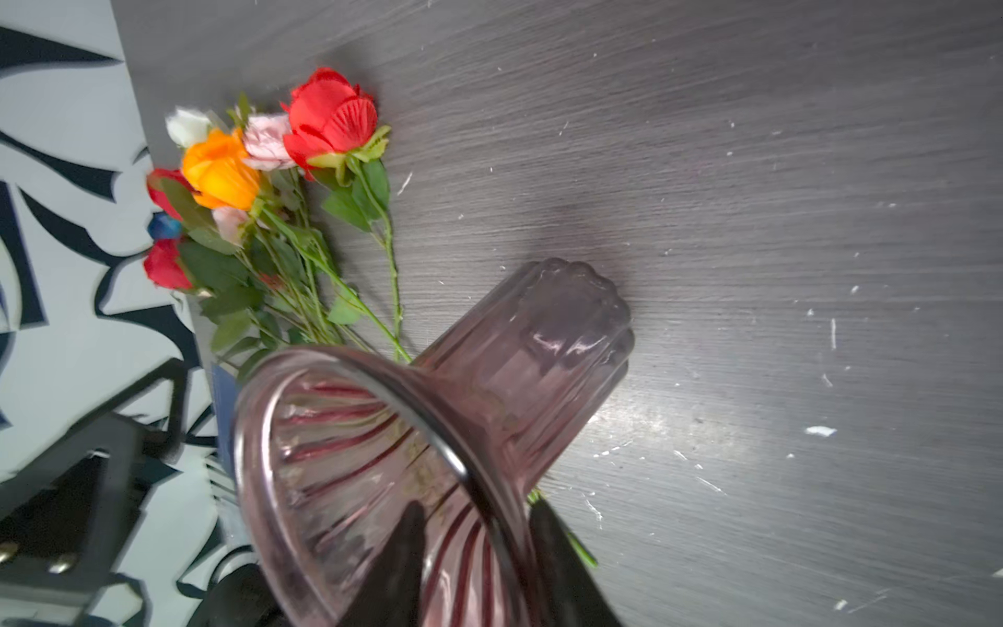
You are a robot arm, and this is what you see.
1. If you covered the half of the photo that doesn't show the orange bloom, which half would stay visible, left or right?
Left.
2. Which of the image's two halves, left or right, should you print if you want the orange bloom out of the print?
Right.
